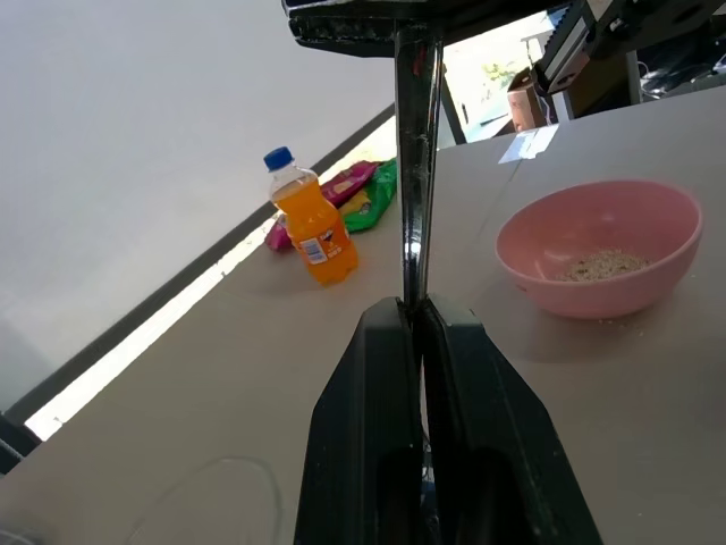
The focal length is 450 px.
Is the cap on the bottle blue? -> Yes, it's blue.
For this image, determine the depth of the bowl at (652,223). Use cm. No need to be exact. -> The bowl at (652,223) sits about 32 centimetres away.
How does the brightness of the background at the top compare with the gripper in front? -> The background at the top has very bright, washed-out patches, while the gripper looks dark.
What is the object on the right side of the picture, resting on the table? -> It is a pink bowl with some small, pale grainy bits inside.
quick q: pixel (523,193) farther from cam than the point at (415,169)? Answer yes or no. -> yes
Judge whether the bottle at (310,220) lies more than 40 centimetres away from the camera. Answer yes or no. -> yes
